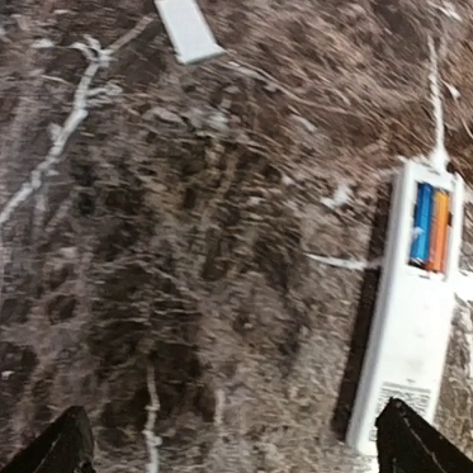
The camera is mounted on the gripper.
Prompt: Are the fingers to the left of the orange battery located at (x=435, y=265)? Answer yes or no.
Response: yes

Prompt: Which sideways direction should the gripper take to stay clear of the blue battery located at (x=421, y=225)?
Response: left

